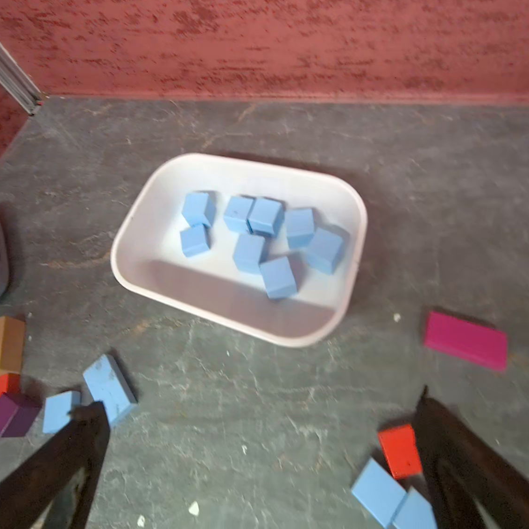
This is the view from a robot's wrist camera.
how far do the fingers have to go forward to get to the blue cube at (326,243)
In centimeters, please. Use a full sentence. For the fingertips to be even with the blue cube at (326,243), the arm must advance 22 centimeters.
Is the gripper pointing at the matte sky-blue square-faced block at (199,210) tightly enough, meaning within 4 centimeters? nope
if the hand moves 20 centimeters straight ahead, does it still fall short of the matte sky-blue square-faced block at (199,210) yep
State the gripper-frame displacement from the fingertips to the small blue block at (379,492). In centimeters, please. Use a full sentence. The move that takes the tool tip to the small blue block at (379,492), in its own frame, is 9 centimeters to the right, 18 centimeters down and 7 centimeters forward.
